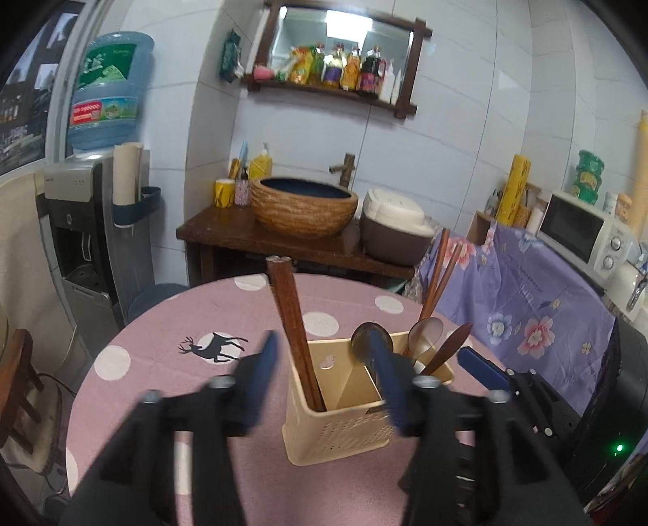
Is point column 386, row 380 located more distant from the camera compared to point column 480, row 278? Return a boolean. false
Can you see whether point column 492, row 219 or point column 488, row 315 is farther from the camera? point column 492, row 219
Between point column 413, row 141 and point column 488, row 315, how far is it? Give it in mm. 822
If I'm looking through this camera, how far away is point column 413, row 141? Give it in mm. 980
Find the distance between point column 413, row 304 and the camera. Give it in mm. 577
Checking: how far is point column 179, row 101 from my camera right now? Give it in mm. 544
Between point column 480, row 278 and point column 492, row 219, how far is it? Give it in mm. 485
